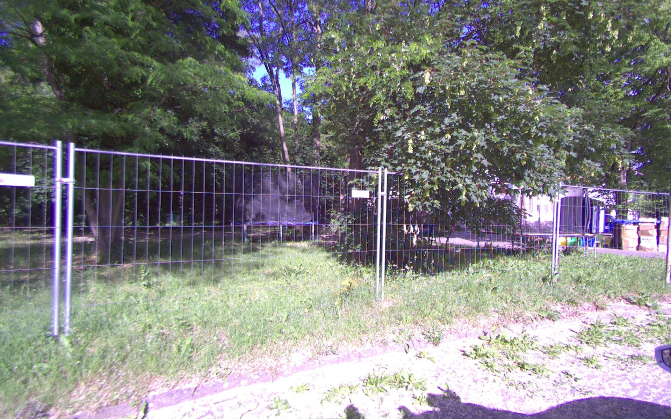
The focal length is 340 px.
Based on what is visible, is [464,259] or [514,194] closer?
[514,194]

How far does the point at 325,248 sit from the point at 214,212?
15.1 m

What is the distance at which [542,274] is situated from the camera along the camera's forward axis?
6143mm

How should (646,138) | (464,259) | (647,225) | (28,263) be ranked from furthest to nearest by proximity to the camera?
(646,138) → (647,225) → (464,259) → (28,263)

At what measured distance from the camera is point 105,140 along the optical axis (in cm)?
831

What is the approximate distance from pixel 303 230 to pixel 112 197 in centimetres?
974

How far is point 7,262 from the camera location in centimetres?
759

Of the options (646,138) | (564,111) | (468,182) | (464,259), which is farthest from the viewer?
(646,138)

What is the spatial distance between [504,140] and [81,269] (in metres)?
8.39

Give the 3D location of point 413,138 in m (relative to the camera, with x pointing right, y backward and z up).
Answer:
(1.07, -4.87, 1.00)

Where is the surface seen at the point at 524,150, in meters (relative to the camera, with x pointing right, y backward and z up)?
(2.73, -5.04, 0.86)

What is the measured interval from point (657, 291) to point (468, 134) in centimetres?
501

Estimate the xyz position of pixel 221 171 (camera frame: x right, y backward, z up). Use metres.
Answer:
(-6.43, -18.92, 2.12)

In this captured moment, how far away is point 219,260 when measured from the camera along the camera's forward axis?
8.44m

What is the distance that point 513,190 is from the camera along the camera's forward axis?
5.00m

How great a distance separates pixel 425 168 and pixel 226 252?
691 cm

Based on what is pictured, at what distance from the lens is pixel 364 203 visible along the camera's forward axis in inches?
333

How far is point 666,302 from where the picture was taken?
5895mm

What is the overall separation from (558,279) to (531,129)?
9.74 ft

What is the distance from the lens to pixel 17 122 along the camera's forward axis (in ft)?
17.4

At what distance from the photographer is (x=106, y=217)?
28.7ft

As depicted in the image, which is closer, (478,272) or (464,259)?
(478,272)

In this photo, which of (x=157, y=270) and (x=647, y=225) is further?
(x=647, y=225)
